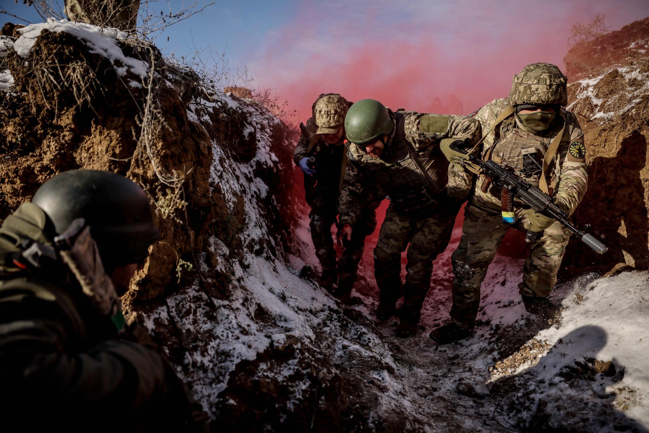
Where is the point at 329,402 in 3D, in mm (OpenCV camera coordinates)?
(31, 1092, 2020)

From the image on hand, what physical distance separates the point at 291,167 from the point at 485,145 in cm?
391

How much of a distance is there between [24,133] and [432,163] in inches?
139

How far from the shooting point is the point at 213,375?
6.23ft

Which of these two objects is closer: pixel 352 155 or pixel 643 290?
pixel 643 290

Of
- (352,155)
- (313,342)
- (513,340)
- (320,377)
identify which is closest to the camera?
(320,377)

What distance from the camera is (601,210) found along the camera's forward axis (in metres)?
3.77

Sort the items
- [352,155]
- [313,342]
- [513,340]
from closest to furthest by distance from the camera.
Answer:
1. [313,342]
2. [513,340]
3. [352,155]

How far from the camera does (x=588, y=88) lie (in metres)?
4.46

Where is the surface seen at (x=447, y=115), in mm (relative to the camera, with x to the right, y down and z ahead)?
(1296, -1061, 3629)

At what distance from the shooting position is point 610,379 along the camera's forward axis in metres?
2.29

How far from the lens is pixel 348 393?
7.15 ft

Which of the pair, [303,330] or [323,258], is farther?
[323,258]

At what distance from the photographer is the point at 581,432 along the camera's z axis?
2.00 meters

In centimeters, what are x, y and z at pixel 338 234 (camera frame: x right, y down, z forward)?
(17, 21, 414)

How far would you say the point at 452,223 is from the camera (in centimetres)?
409

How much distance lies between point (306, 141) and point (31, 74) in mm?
3172

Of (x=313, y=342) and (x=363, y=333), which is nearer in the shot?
(x=313, y=342)

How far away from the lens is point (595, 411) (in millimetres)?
2104

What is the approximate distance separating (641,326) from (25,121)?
441cm

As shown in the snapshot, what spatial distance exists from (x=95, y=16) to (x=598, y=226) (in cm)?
537

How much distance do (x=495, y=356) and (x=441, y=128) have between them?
7.40 ft

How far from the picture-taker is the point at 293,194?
259 inches
